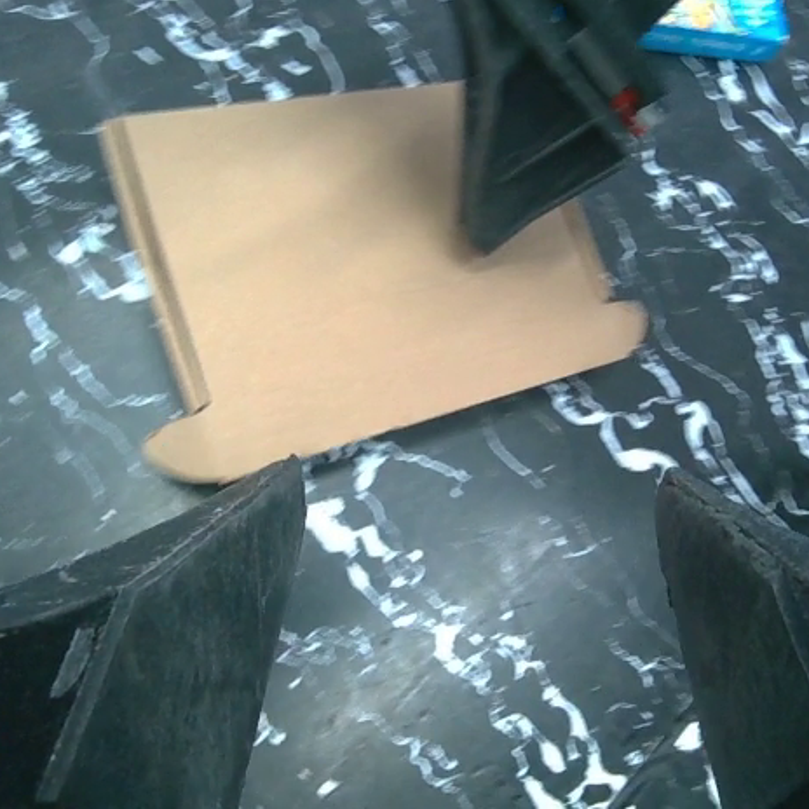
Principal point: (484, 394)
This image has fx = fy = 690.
What would the coordinates of the brown cardboard blank be in the camera's reference frame (x right, y up, z backward), in inches?
(-2.6, 1.4, -11.7)
